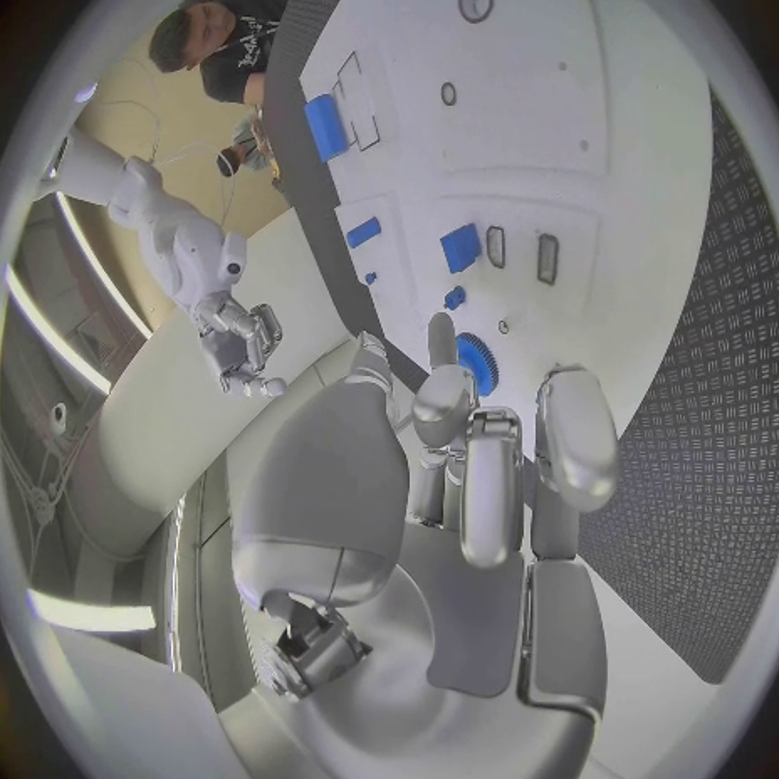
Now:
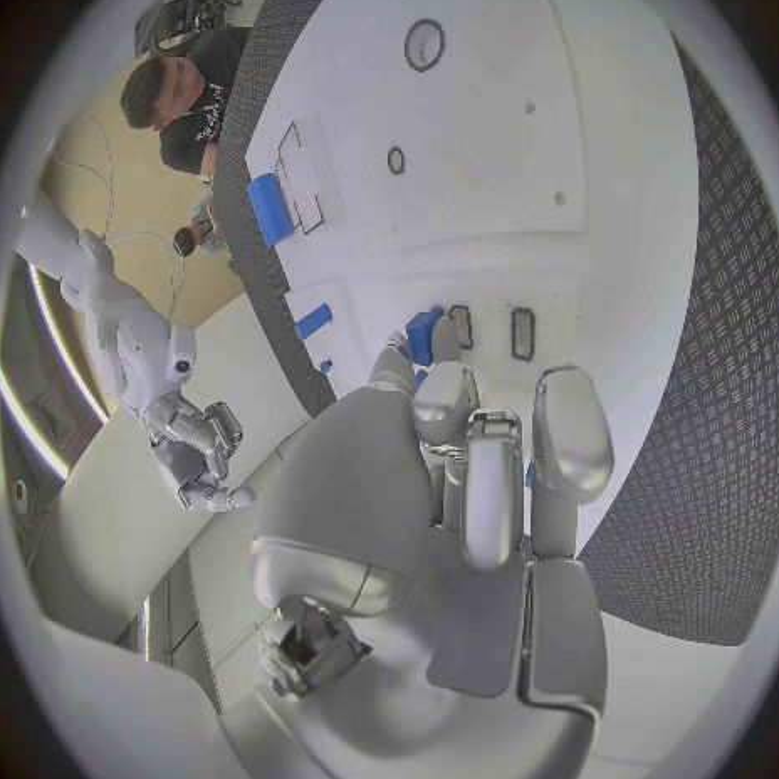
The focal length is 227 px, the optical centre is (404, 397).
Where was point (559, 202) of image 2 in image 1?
[584, 148]
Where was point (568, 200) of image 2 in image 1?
[591, 148]
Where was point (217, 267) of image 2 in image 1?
[262, 184]
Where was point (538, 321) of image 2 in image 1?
[561, 249]
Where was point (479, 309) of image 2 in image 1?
[512, 232]
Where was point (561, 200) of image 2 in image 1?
[585, 147]
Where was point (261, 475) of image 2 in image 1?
[296, 386]
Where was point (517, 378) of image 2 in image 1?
[541, 299]
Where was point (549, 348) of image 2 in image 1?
[570, 276]
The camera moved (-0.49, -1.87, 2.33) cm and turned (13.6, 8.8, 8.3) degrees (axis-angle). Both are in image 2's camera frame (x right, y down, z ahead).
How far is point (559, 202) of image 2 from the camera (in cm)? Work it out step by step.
Match in image 1: (584, 148)
Lens distortion: too large to triangulate
Estimated depth ≈ 6.3 cm
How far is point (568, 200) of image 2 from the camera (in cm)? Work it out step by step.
Match in image 1: (591, 148)
Lens distortion: too large to triangulate
Estimated depth ≈ 6.0 cm
